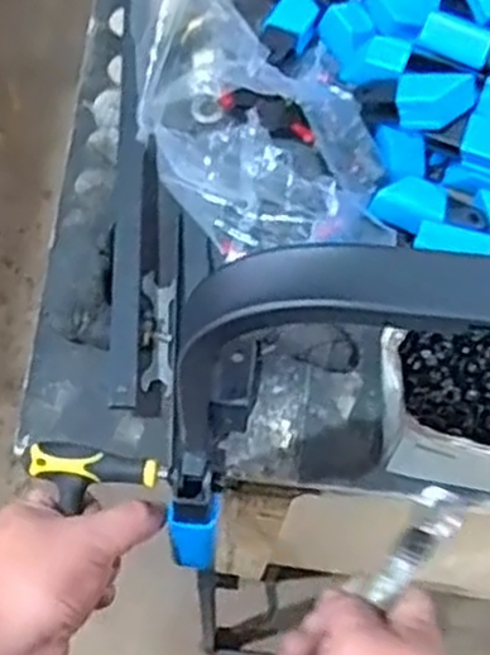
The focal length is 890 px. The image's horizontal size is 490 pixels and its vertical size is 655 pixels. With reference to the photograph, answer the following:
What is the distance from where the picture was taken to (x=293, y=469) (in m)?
0.65

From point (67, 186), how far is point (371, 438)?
316 mm

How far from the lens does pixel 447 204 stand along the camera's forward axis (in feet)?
2.35

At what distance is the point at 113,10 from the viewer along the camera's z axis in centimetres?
80.8

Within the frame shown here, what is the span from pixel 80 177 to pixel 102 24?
15.1 centimetres

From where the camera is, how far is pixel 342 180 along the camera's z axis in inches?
28.36

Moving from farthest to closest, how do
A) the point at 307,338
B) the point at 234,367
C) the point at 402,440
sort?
the point at 307,338 → the point at 402,440 → the point at 234,367

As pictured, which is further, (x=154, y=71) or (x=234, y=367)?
(x=154, y=71)

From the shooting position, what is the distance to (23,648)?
17.23 inches

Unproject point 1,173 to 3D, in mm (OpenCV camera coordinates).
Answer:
(-460, -287, 1707)

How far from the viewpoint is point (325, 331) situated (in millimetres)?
671

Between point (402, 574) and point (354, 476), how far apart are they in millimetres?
157

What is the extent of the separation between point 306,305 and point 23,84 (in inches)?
62.48

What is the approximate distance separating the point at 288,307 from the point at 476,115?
1.370 feet

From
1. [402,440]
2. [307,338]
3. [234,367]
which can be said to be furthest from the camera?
[307,338]

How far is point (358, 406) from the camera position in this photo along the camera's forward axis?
67.7 centimetres

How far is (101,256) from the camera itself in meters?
0.69

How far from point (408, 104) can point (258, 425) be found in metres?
0.27

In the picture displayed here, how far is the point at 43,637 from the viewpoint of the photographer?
447 mm

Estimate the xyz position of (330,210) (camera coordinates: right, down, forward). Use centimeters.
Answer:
(6.0, -8.2, 64.6)

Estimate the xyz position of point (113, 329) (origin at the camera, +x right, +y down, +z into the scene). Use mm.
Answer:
(-96, 2, 651)

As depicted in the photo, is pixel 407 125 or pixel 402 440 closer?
pixel 402 440
